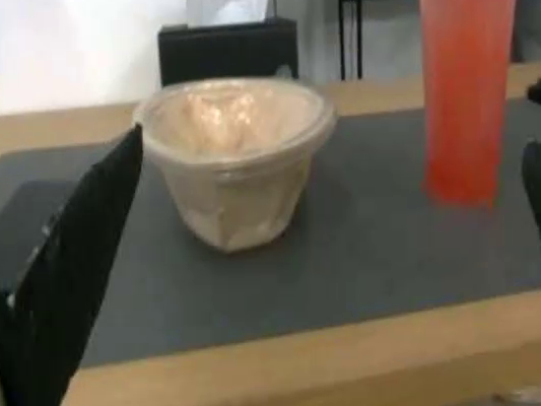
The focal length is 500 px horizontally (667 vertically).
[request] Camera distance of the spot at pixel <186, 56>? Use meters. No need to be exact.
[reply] Approximately 0.67 m
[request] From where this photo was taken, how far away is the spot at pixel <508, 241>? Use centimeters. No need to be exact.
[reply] Approximately 33 cm
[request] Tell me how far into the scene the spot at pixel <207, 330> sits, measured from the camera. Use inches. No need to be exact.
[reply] Approximately 11 in
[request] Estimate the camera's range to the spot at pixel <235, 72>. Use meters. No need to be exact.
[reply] Approximately 0.69 m
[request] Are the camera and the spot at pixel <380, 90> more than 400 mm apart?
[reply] Yes
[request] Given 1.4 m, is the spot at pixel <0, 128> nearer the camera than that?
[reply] Yes
